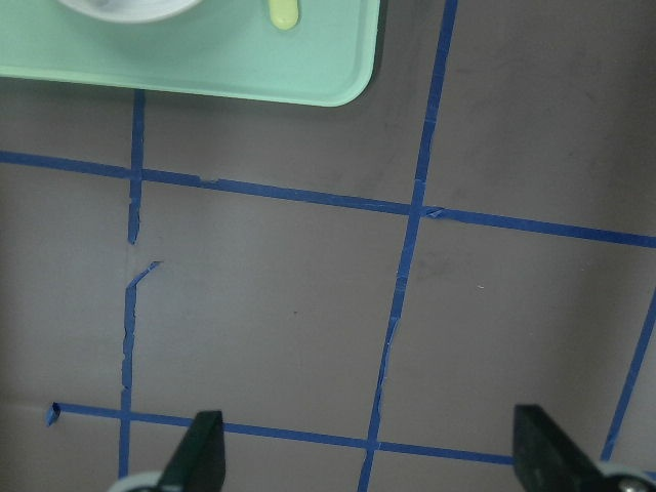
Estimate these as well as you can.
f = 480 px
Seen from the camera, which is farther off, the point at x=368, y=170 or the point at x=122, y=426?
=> the point at x=122, y=426
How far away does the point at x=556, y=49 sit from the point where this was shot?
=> about 0.387 metres
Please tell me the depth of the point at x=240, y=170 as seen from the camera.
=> about 0.411 metres
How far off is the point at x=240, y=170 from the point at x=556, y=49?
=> about 0.279 metres
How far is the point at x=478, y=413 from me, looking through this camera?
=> about 0.474 metres
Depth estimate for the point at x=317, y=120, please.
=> about 0.400 metres
